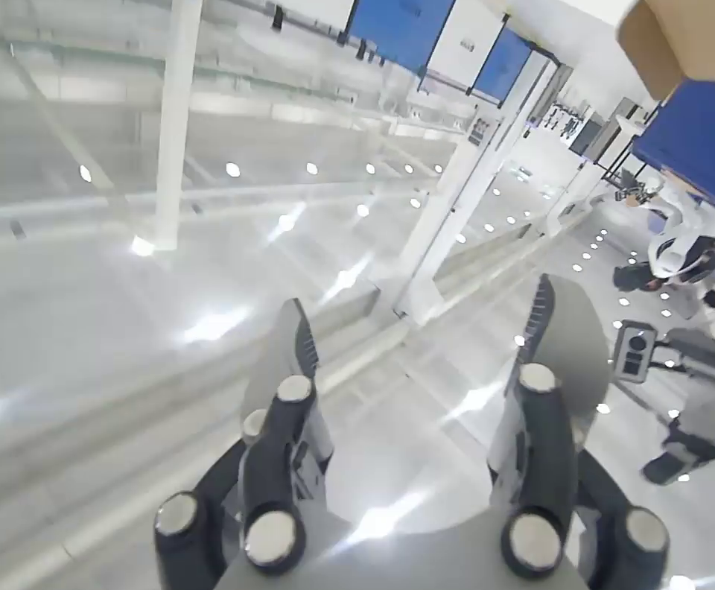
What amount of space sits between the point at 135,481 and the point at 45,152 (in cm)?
351.6

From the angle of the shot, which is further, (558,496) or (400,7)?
(400,7)

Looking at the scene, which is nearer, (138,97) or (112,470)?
(112,470)

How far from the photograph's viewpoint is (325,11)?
3367mm

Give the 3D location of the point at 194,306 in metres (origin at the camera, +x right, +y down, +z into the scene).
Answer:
(-1.750, 0.124, 4.148)

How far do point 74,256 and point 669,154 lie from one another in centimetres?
473.9

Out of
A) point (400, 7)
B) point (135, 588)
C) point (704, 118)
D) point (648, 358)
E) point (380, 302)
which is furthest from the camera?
point (380, 302)

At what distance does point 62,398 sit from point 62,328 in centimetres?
65.0

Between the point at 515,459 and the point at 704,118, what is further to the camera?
the point at 704,118

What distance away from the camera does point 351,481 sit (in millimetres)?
4014

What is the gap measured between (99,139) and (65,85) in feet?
2.030

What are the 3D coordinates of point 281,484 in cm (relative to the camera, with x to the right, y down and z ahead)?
(-1.4, 3.7, 7.2)

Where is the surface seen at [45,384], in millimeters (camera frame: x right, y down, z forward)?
(-2782, 791, 3335)

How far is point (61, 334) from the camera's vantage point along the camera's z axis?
11.472 ft

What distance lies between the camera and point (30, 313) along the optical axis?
3433 millimetres

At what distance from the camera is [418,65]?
4550mm

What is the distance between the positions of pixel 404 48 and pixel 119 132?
3.514 meters

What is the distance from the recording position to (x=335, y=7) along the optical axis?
3391 mm

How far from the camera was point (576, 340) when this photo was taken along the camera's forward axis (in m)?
0.091

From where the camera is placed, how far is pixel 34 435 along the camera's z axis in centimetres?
325.7

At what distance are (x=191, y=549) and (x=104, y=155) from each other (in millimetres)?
5372

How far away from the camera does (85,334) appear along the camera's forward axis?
11.761 feet

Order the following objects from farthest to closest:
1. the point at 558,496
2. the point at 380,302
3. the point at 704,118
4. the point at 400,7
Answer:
the point at 380,302 > the point at 400,7 > the point at 704,118 > the point at 558,496
